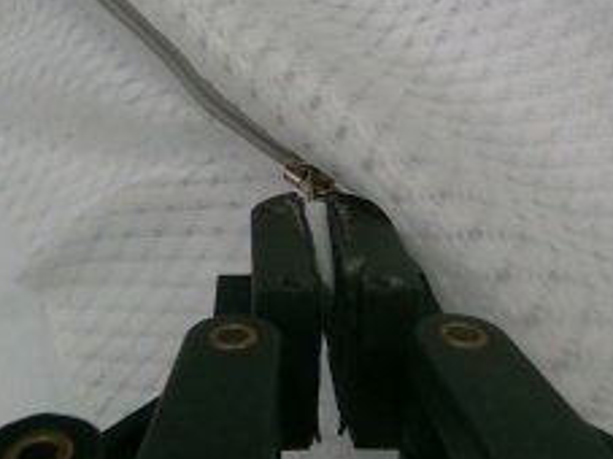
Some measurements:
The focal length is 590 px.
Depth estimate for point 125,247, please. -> Estimated at 5.3 inches.
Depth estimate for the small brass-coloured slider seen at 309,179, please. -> Estimated at 4.0 inches.
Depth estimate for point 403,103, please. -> Estimated at 4.3 inches.
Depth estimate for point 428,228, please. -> Estimated at 3.7 inches.
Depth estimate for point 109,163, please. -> Estimated at 5.9 inches.
